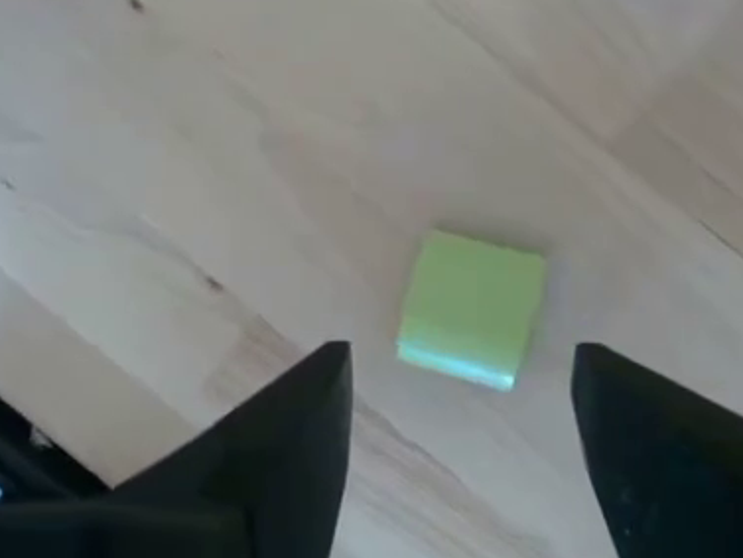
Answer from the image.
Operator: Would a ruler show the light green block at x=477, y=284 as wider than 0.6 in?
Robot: yes
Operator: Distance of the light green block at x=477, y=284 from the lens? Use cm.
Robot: 15.6 cm
